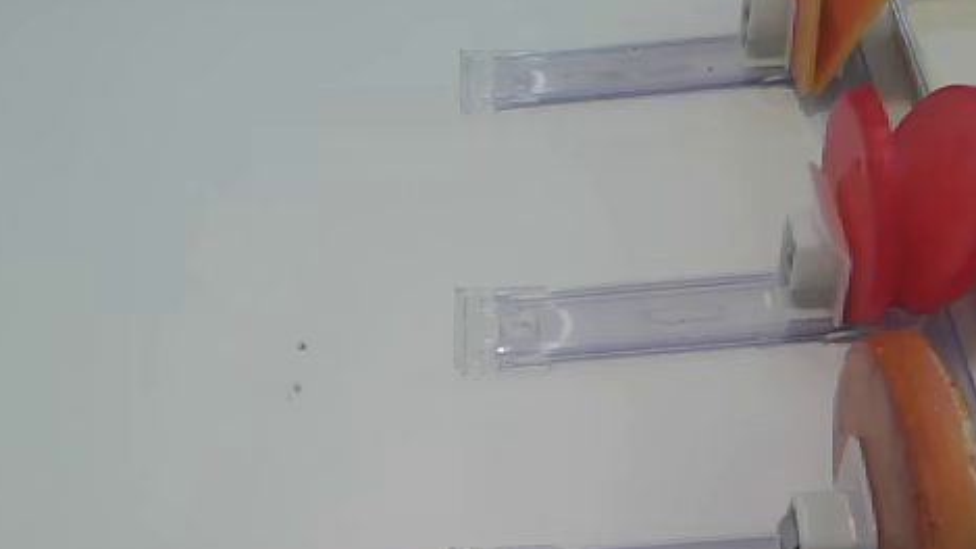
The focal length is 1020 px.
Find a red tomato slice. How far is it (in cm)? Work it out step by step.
Location: (956, 138)
Opposite edges: (954, 86), (957, 298)
Size in the image = √((957 - 954)² + (298 - 86)²) = 212 px
Physical size ≈ 7.2 cm
Distance from the camera = focal length · physical size / size in the image = 1020 · 7.2 / 212 = 34.6 cm
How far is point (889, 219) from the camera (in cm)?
32.9
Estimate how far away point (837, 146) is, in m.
0.362
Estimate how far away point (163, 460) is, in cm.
37.1
